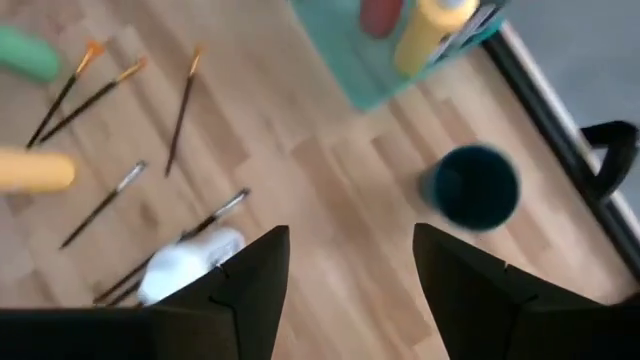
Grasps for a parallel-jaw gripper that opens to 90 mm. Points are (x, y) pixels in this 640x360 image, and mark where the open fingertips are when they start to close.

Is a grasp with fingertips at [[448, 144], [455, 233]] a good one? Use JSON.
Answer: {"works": true}

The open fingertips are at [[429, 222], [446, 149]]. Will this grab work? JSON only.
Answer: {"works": true}

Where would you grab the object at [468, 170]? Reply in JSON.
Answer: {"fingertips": [[440, 150], [440, 224]]}

